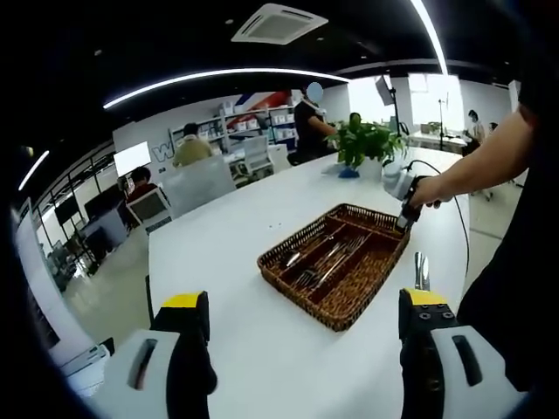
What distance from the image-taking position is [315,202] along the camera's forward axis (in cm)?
76.5

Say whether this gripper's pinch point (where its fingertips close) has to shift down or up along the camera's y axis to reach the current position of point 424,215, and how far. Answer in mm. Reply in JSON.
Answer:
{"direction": "up", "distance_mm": 50}

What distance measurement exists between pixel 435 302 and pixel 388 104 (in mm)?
2511

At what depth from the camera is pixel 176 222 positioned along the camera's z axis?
2.832 feet

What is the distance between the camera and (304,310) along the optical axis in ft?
1.077

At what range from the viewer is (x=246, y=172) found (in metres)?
2.905

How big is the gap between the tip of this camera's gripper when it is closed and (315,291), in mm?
232

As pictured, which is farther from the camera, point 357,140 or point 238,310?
point 357,140

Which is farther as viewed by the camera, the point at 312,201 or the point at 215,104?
the point at 215,104

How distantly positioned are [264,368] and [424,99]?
5.682m

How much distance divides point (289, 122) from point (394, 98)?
390.4 cm

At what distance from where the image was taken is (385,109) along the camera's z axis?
4.161m

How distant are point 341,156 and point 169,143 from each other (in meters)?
5.080

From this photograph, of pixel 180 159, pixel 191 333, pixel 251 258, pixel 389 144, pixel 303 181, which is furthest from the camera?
pixel 180 159

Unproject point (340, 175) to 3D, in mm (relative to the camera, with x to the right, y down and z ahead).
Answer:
(242, -226, 1004)

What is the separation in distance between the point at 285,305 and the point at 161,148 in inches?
214.09

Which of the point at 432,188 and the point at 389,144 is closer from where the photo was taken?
the point at 432,188

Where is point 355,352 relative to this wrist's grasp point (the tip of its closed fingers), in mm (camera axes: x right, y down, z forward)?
(100, 177, 109)

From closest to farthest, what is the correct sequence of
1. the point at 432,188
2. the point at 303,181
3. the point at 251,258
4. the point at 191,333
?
the point at 191,333
the point at 432,188
the point at 251,258
the point at 303,181

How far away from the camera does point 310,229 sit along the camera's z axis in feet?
1.748

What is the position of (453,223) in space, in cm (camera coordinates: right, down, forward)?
(52.6, 2.9, 45.4)

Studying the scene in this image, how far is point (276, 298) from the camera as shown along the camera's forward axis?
37.1 centimetres

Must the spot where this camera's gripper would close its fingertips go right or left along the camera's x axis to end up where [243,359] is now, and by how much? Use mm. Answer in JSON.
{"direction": "left", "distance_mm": 94}

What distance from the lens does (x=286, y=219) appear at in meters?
0.682

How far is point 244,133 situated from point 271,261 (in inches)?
203.49

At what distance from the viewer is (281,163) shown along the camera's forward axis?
316.3 centimetres

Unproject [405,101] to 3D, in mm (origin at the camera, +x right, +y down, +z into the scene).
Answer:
(3029, -3170, 3768)
